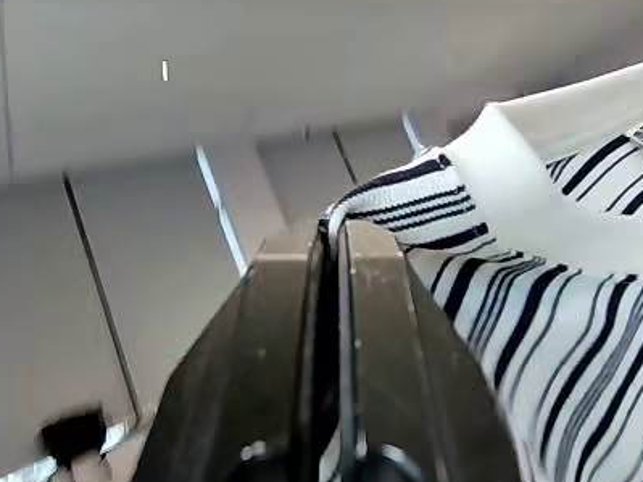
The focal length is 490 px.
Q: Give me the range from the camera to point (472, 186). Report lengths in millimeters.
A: 114
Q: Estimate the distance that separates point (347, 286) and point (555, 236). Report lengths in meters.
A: 0.080
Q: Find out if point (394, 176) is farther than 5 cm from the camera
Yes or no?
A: yes
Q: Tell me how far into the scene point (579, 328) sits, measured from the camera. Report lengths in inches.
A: 5.7
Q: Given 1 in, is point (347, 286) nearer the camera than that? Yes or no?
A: no
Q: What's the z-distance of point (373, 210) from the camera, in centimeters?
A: 10.9
